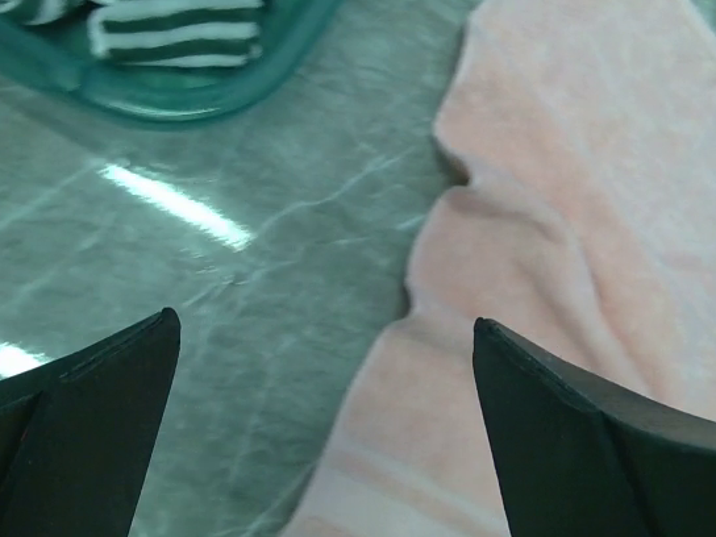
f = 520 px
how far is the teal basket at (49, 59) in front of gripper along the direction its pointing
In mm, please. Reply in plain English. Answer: The approach-axis offset between the TCP and the teal basket at (49, 59) is 127 mm.
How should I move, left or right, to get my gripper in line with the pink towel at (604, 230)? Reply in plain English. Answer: Measured against the claw, the pink towel at (604, 230) lies right.
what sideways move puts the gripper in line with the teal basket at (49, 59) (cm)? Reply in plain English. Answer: The off-center distance of the teal basket at (49, 59) from the gripper centerline is 12 cm left.
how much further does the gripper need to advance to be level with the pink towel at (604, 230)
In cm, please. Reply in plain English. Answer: The remaining forward travel before the fingers are even with the pink towel at (604, 230) is 20 cm.
